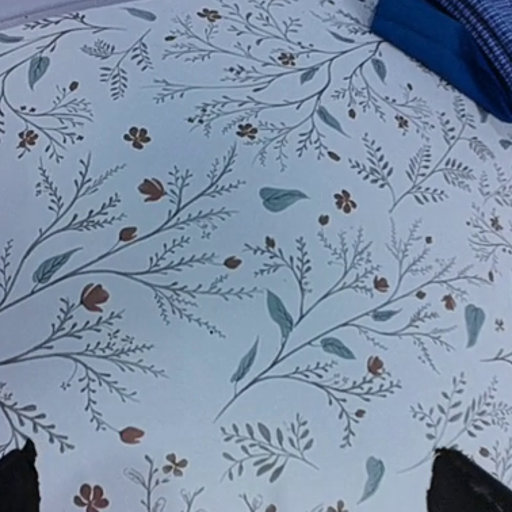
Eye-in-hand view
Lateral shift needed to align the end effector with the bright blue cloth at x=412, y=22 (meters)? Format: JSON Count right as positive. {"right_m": 0.166}
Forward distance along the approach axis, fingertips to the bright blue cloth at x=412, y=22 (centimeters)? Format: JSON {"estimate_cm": 36.5}
